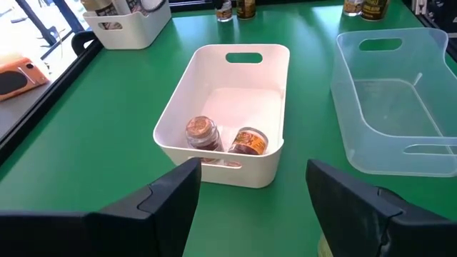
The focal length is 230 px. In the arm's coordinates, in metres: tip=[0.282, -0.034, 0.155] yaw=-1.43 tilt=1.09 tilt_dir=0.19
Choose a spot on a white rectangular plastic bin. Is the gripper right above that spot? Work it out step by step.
White rectangular plastic bin: pixel (179, 107)
Spot straight below the gripper: below the image
Gap right in the image: about -0.085 m
Gap up in the image: about 0.160 m
Image right, in the arm's axes = (cos(yaw), sin(yaw)) = (cos(-1.43), sin(-1.43)) = (0.140, -0.990)
Image up, in the arm's axes = (-sin(yaw), cos(yaw)) = (0.990, 0.140)
Move = gap right * image right + gap up * image up = -0.085 * (0.140, -0.990) + 0.160 * (0.990, 0.140) = (0.147, 0.107) m
Goal = tip + move = (0.282, -0.034) + (0.147, 0.107) = (0.429, 0.073) m
Length of the move = sqrt(0.147^2 + 0.107^2) = 0.182 m
Lined up (within 0.02 m)? 0.182 >= 0.02, so no
